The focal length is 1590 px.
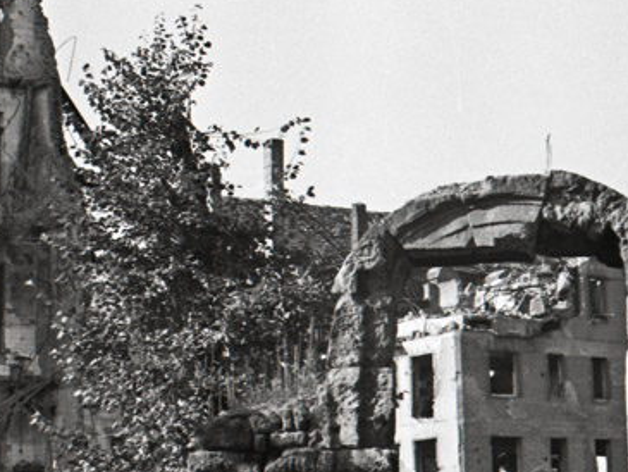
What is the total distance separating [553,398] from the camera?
1816 inches

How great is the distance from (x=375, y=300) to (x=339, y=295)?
1.18 feet

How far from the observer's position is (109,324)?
66.0 feet

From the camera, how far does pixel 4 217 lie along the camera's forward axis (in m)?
35.4

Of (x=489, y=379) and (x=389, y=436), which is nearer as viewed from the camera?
(x=389, y=436)

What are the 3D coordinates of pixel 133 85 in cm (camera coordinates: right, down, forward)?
(-237, -197, 2108)

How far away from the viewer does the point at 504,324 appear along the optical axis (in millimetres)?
45387

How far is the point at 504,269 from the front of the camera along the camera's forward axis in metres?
48.1

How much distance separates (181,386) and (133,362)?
958 millimetres

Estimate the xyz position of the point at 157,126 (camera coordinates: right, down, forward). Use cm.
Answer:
(-203, -142, 2089)

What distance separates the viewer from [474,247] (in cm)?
1366

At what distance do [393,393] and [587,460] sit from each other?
33.7m

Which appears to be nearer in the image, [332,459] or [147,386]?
[332,459]

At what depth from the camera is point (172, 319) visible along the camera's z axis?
1995cm

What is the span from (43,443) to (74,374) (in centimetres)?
1485

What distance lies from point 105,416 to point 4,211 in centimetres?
506

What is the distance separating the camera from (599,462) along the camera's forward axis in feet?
154

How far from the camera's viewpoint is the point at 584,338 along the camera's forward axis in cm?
4725

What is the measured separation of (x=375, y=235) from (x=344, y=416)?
1640 mm

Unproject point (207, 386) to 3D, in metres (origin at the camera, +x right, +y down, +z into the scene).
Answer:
(-1.27, 1.79, 18.91)

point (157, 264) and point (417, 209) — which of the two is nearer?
point (417, 209)

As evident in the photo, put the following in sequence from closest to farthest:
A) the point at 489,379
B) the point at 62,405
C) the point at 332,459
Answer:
1. the point at 332,459
2. the point at 62,405
3. the point at 489,379

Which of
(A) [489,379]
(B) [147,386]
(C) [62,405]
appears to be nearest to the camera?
(B) [147,386]
